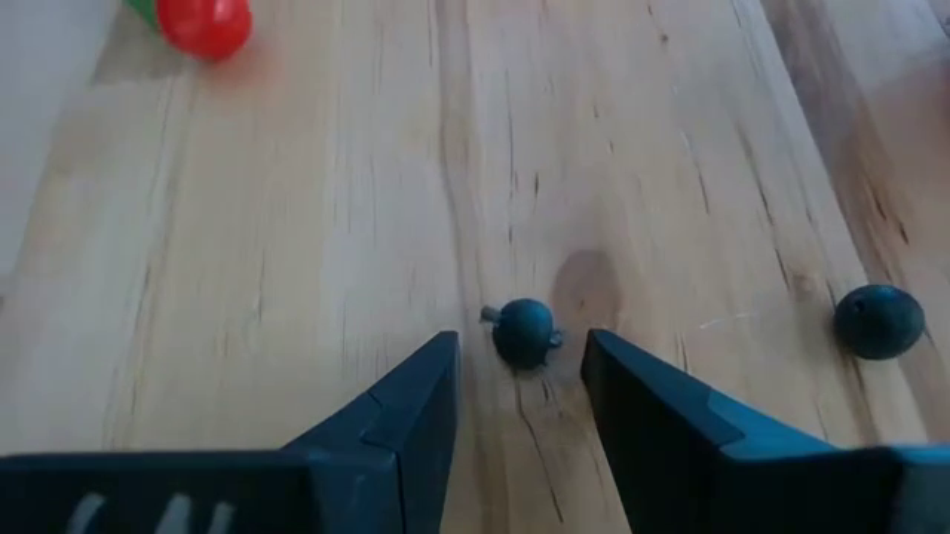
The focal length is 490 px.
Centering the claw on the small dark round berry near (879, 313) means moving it 71 mm to the right and 12 mm up.
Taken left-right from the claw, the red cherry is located 92 mm to the left.
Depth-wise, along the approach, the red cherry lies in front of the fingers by 57 mm.
